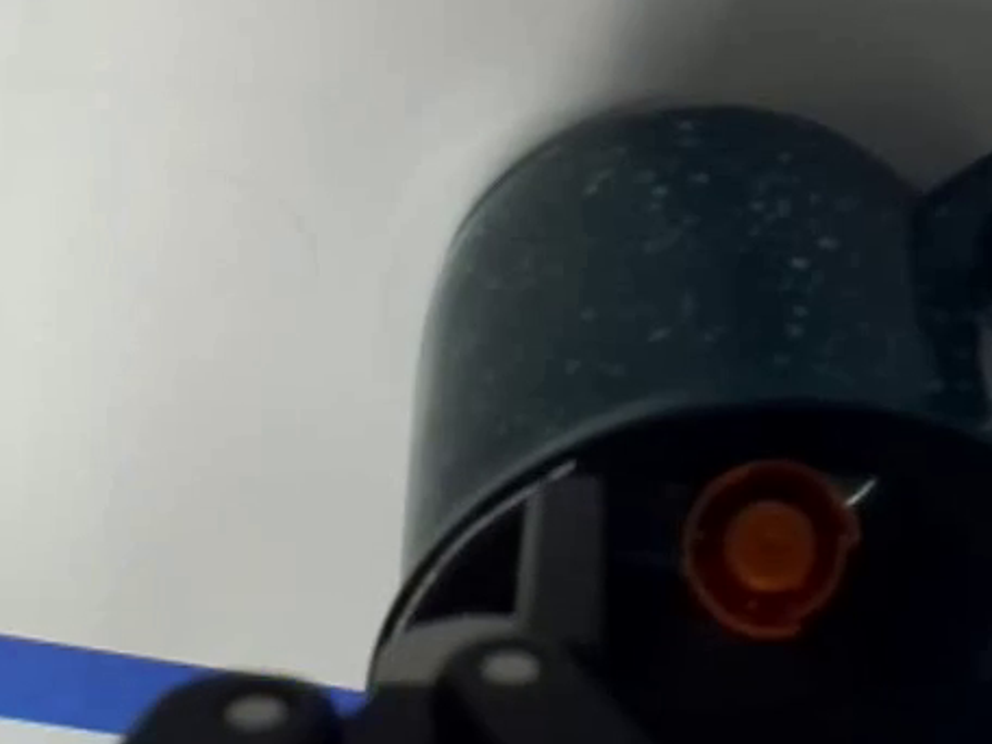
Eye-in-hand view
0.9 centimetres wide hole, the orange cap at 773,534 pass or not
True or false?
False
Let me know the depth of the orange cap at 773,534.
17.5 centimetres
